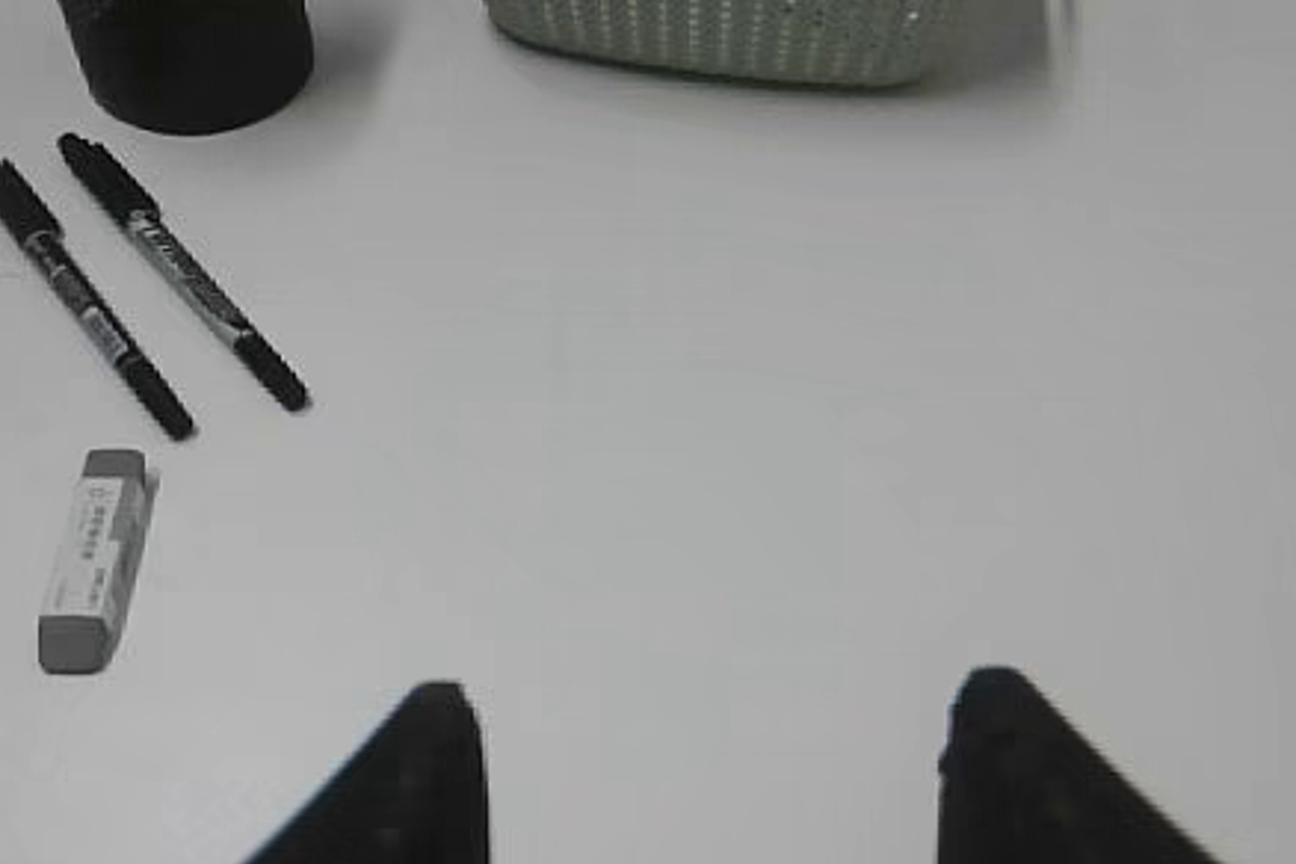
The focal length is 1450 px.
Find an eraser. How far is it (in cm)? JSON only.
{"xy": [90, 590], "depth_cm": 36.0}
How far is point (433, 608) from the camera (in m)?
0.376
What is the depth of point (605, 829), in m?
0.344
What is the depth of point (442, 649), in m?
0.369
